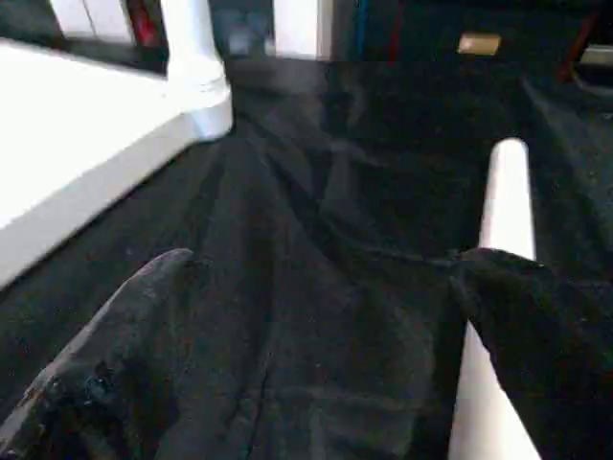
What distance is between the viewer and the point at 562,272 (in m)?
0.235

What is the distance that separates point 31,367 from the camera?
7.51 inches

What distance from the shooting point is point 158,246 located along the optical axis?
253 mm

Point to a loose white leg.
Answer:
[506,206]
